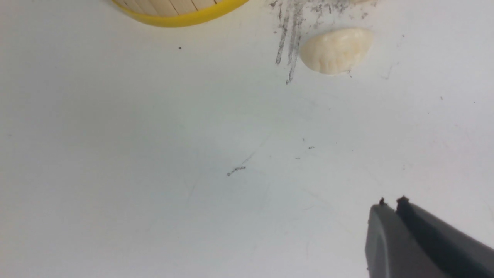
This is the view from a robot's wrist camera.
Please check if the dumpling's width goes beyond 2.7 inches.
No.
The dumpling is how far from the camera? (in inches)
10.4 inches.
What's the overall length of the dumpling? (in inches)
2.1 inches.
